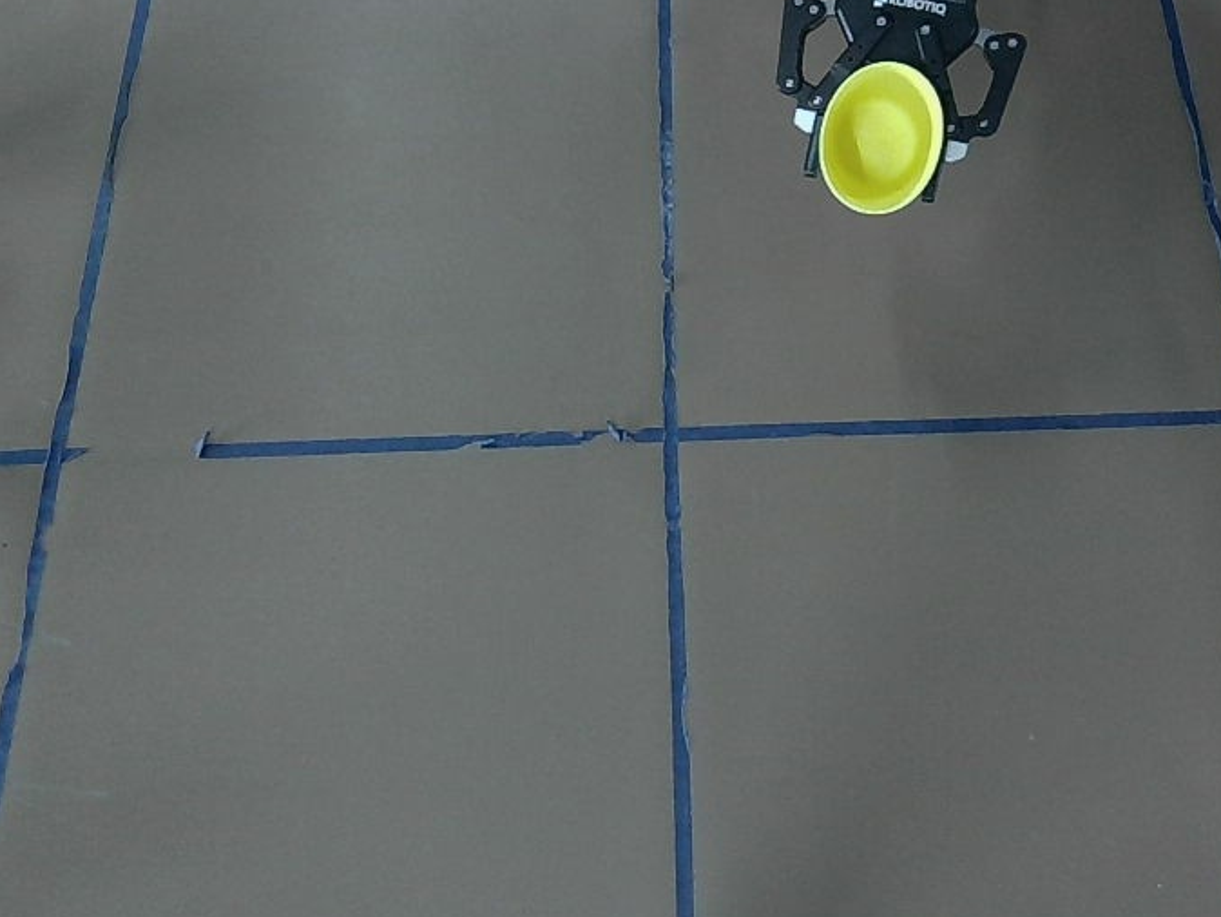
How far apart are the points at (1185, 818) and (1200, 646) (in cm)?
10.3
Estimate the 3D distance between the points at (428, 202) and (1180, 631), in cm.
58.7
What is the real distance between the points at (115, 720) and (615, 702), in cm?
29.8
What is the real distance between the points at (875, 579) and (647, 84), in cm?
40.2
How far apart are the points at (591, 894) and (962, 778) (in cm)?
22.9
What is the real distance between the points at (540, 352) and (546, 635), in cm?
18.8
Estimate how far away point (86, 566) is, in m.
0.782
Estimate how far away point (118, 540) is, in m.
0.788
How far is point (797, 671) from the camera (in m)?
0.779
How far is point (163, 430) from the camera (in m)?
0.821
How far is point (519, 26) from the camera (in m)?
0.964
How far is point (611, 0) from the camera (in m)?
0.973
